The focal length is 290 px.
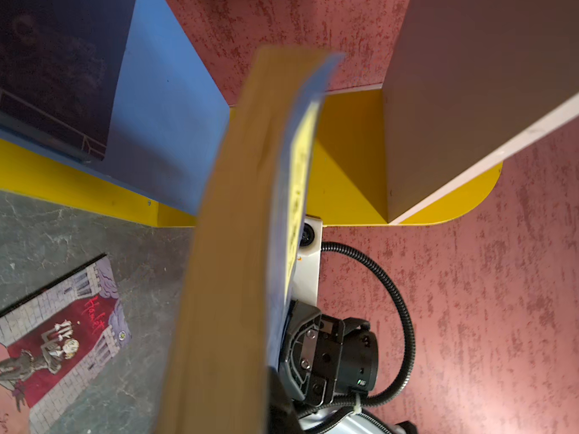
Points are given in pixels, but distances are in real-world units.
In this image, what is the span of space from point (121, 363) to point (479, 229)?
33.66 inches

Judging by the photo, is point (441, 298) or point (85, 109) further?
point (441, 298)

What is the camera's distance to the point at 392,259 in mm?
828

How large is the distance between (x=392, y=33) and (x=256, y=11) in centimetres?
29.2

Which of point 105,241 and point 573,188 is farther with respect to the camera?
point 573,188

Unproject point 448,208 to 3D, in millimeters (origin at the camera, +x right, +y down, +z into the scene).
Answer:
(212, -11, 439)

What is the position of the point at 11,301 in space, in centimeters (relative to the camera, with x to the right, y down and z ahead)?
(-28.0, 8.0, 24.4)

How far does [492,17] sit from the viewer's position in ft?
0.589

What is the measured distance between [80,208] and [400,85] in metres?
0.416

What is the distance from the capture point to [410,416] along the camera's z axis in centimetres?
78.1

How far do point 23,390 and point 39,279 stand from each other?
104 millimetres

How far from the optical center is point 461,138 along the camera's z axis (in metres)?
0.219

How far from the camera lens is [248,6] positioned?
0.542 metres

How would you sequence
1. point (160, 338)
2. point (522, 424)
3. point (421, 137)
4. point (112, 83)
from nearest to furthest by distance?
point (112, 83), point (421, 137), point (160, 338), point (522, 424)

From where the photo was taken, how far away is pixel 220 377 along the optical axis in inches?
2.77

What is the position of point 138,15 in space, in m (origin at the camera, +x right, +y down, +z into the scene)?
(-0.139, -0.173, 0.245)

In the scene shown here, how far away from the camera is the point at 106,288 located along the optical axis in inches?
14.31

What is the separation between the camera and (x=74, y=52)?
151mm

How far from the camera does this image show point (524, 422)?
76.0 centimetres

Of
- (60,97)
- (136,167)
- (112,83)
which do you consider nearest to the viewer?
(60,97)

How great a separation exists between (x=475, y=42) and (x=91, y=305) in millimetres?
448

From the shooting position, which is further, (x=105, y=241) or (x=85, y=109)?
(x=105, y=241)

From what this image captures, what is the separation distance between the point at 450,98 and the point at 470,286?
70.0cm
